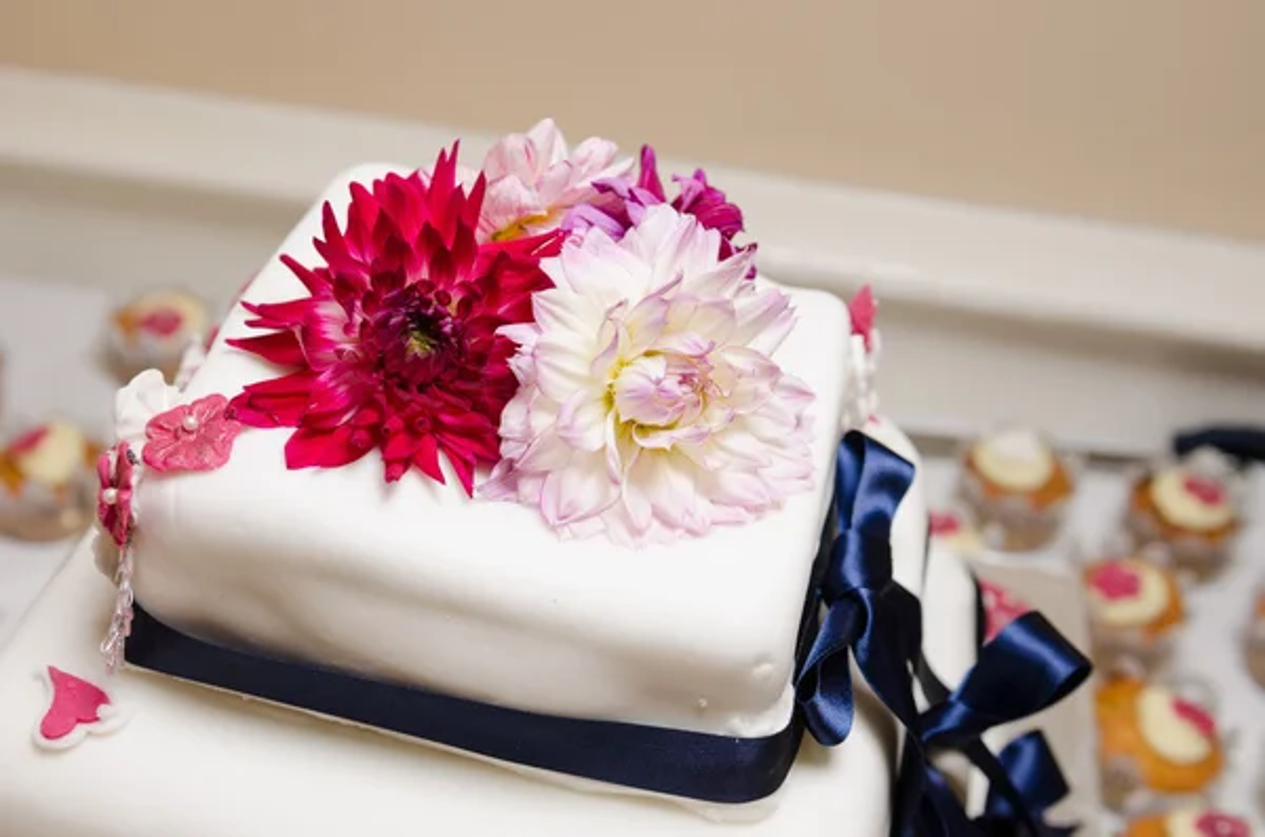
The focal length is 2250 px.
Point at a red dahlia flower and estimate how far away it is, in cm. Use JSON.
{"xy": [399, 332], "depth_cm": 49.9}
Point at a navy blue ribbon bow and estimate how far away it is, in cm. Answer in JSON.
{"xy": [861, 599], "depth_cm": 55.4}
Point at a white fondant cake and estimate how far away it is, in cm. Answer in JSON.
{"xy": [485, 566], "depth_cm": 49.9}
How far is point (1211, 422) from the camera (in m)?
0.948
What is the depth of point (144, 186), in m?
0.916
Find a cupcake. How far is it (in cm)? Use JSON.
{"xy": [1154, 741], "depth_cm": 81.8}
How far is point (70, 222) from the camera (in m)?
0.950
